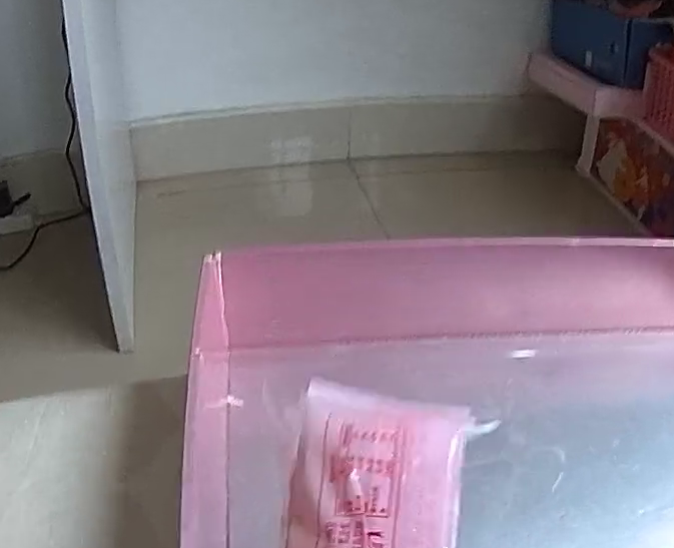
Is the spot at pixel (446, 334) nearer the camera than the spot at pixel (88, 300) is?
yes

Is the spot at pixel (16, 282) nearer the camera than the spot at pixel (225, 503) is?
no

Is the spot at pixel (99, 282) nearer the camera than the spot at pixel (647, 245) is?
no

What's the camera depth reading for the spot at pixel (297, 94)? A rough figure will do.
1127 millimeters

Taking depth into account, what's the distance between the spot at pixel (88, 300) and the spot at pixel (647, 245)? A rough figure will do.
727 millimeters

